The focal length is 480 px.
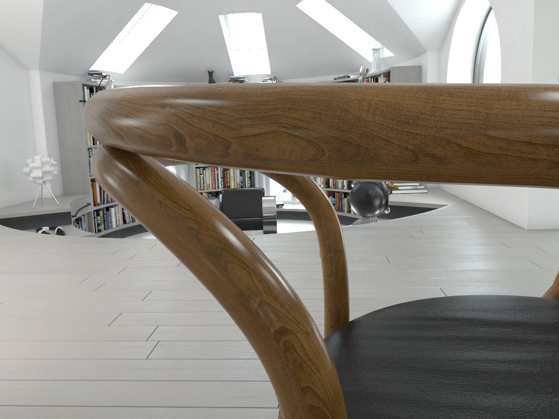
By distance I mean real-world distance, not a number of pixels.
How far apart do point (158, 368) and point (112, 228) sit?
17.4ft

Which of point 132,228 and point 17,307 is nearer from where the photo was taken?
point 17,307

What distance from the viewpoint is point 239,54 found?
7.47m

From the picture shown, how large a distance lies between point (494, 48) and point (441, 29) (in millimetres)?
22128

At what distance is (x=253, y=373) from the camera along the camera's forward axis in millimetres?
1403

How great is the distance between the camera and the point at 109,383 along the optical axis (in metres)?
1.38

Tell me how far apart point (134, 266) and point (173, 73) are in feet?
17.0

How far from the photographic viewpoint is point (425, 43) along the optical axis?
5041mm

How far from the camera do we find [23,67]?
5433 millimetres

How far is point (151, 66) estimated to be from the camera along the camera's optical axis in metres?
6.90

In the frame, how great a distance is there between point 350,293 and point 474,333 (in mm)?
1600

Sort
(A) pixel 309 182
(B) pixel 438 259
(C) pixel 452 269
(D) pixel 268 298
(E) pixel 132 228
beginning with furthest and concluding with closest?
(E) pixel 132 228 → (B) pixel 438 259 → (C) pixel 452 269 → (A) pixel 309 182 → (D) pixel 268 298

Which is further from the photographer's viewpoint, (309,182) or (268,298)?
(309,182)

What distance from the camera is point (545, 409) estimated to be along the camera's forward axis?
351 millimetres

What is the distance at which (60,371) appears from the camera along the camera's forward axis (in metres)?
1.46

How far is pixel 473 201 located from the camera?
418cm

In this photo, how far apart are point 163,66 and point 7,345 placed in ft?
19.4

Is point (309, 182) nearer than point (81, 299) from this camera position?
Yes

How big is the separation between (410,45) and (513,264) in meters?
3.59

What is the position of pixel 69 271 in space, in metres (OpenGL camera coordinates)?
(-1.11, -0.40, -2.55)

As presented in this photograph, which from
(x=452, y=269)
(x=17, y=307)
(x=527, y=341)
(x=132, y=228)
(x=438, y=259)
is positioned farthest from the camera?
(x=132, y=228)

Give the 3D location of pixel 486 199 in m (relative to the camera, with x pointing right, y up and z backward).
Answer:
(1.65, -0.04, -3.86)

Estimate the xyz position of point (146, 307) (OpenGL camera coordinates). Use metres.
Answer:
(-0.54, -0.46, -1.97)
